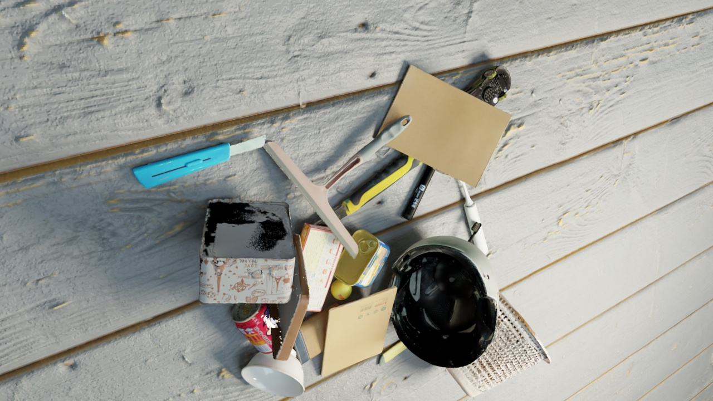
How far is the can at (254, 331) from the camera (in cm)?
89.1
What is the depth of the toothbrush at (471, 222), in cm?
111.6
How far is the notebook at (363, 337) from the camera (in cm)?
101.2
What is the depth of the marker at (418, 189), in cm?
102.2
